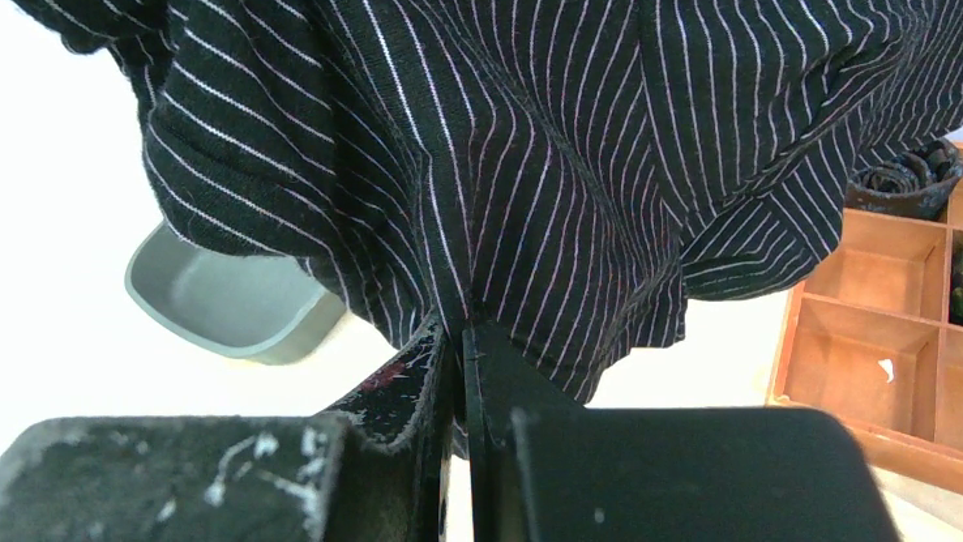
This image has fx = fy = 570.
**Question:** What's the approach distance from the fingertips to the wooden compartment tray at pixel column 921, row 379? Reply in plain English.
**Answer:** Ignoring sideways offset, the wooden compartment tray at pixel column 921, row 379 is ahead of the fingertips along the gripper's pointing direction by 8.4 cm.

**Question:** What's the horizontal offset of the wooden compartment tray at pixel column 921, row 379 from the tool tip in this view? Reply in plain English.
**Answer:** The off-center distance of the wooden compartment tray at pixel column 921, row 379 from the gripper centerline is 30.1 cm to the right.

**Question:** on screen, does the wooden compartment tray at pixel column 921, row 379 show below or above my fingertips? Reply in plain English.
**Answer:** In the picture, the wooden compartment tray at pixel column 921, row 379 is below the fingertips.

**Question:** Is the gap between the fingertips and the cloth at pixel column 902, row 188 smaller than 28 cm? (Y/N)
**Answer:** N

